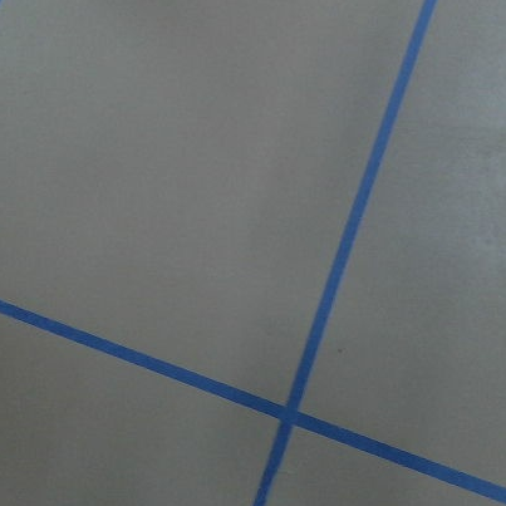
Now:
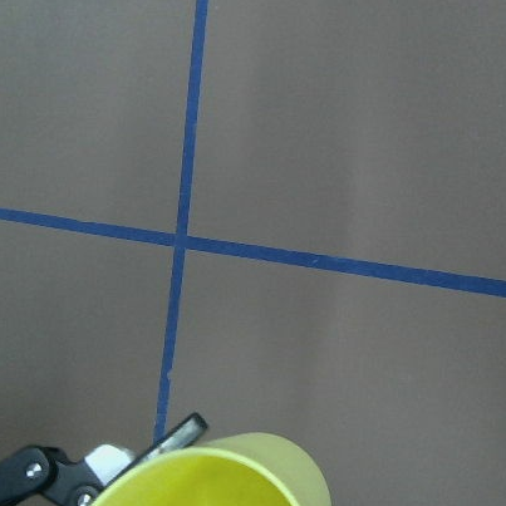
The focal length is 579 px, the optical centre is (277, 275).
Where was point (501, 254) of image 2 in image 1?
[100, 317]
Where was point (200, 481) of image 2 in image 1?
out of view
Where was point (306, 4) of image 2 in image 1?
[26, 112]
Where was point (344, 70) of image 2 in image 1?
[37, 164]
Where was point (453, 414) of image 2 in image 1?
[35, 436]
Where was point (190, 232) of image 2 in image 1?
out of view
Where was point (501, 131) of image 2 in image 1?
[123, 231]
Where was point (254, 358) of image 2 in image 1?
out of view
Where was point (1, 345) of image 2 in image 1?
out of view
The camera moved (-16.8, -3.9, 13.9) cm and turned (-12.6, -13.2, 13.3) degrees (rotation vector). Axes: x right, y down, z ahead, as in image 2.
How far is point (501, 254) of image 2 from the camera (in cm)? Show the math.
Match in image 1: (100, 317)
Lens distortion: small
Without the rotation = (100, 317) rotated by (12.6, 13.2, -13.3) degrees = (237, 214)
Parallax in x = 237 - 501 = -264 px
Pixels from centre = 237 - 277 = -40 px
Depth = (focal length * move right - pixels from centre * move ahead) / parallax = (579 * (-16.8) - (-40) * 13.9) / (-264) = (-9727.2 - (-556)) / (-264) = -9171.2 / (-264) = 34.7 cm
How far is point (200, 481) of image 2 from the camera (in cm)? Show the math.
Match in image 1: out of view, so can't triangulate
Depth by eye ~ 23.5 cm
